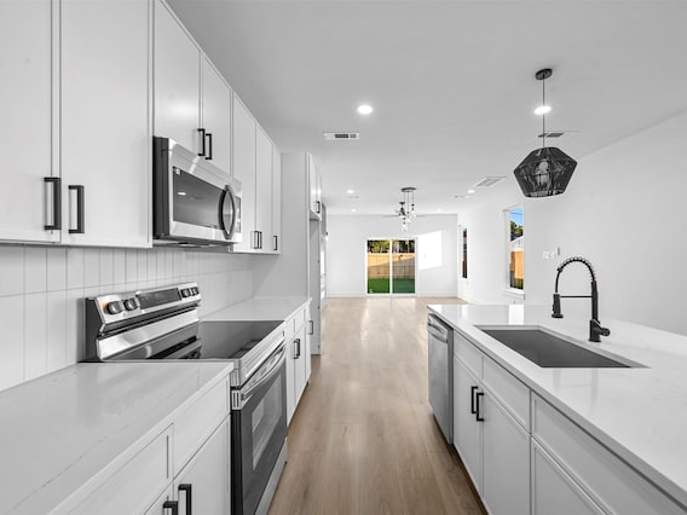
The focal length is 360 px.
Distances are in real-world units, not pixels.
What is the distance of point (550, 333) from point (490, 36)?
1749mm

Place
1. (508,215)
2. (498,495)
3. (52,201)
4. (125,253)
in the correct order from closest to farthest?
(52,201), (498,495), (125,253), (508,215)

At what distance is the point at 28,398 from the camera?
1.10 metres

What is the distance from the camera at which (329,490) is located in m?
2.07

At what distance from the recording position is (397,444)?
253 centimetres

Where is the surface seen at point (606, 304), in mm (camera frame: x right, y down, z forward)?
(3312, 585, 4346)

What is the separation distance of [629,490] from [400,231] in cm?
1023

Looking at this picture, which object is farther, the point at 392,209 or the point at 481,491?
the point at 392,209

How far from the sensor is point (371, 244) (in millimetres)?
10985

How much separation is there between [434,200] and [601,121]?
4.78 m

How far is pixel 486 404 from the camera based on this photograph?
1.69 m

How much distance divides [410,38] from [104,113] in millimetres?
1682

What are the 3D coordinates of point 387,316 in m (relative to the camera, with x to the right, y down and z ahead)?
(0.96, 1.25, 7.63)

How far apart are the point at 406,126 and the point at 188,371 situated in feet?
9.96

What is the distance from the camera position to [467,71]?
2466 millimetres

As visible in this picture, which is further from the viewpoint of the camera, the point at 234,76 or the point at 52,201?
the point at 234,76

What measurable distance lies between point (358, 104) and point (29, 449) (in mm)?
2928

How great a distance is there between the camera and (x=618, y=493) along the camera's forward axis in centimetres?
80

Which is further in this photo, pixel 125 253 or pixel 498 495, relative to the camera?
pixel 125 253

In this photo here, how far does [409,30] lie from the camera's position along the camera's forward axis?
6.62 feet

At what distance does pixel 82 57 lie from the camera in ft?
3.59

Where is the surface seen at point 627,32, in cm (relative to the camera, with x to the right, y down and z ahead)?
(165, -131, 201)

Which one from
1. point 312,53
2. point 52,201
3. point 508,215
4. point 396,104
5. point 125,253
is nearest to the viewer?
point 52,201
